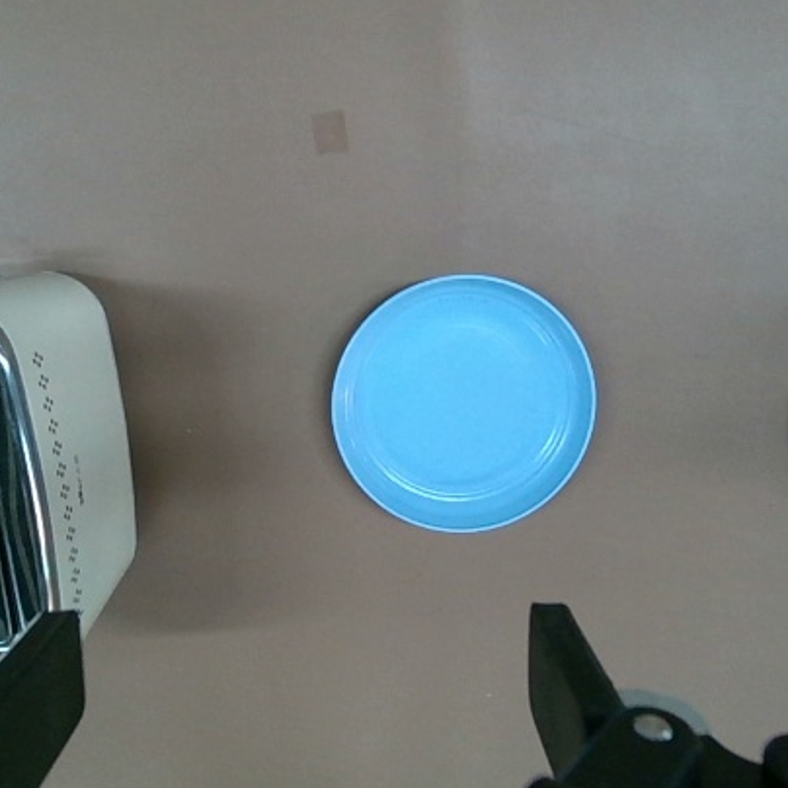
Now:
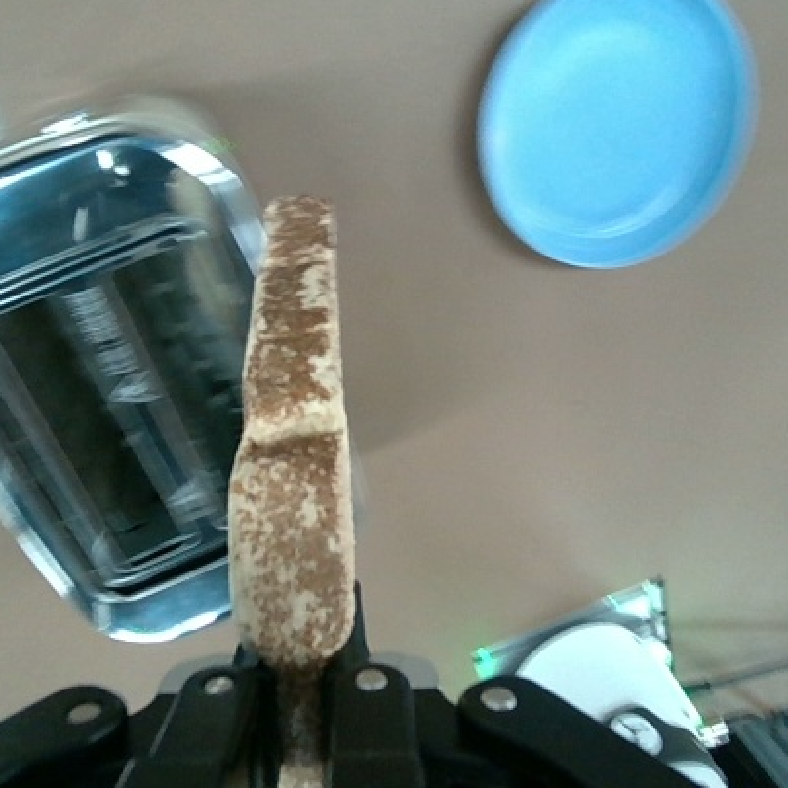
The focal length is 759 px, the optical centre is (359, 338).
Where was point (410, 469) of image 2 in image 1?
[218, 663]
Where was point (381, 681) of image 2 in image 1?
on the gripper
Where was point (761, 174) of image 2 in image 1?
[618, 489]
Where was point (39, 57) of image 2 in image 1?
[1, 227]
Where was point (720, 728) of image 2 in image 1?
out of view
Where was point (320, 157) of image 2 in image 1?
[200, 359]
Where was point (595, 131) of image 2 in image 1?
[449, 405]
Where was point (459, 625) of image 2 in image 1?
out of view
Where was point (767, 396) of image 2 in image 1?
hidden
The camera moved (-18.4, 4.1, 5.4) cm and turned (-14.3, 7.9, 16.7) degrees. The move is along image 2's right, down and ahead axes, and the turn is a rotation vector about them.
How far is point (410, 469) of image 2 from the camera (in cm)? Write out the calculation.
In image 1: (218, 663)
Lens distortion: small
Without the rotation = (218, 663) rotated by (14.3, -7.9, -16.7) degrees = (192, 504)
Parallax in x = 192 - 410 = -218 px
Pixels from centre = 192 - 359 = -167 px
Depth = (focal length × move right - pixels from centre × move ahead) / parallax = (759 × (-18.4) - (-167) × 5.4) / (-218) = (-13965.6 - (-901.8)) / (-218) = -13063.8 / (-218) = 59.9 cm
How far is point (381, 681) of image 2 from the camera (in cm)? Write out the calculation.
In image 1: it moves with the camera, so can't triangulate
Depth by eye ≈ 11.8 cm
